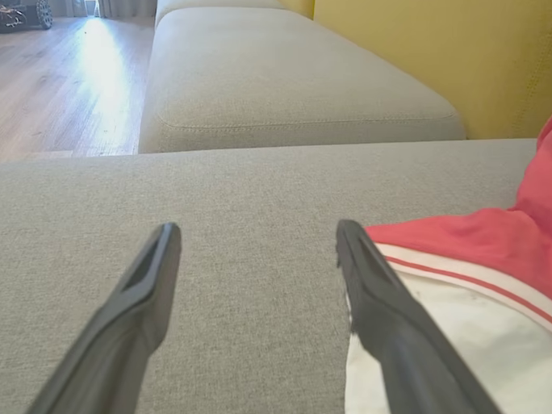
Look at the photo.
Out of the surface at (538,75) and the surface at (5,307), closest to the camera is the surface at (5,307).
Looking through the camera, the surface at (56,234) is about 0.30 metres away.
The distance between the lens and the surface at (427,268) is 0.26 metres.
As for the wooden floor at (98,66) and the surface at (69,292), the farther away is the wooden floor at (98,66).
Straight-line distance, the surface at (427,268) to the wooden floor at (98,66): 2.21 metres.
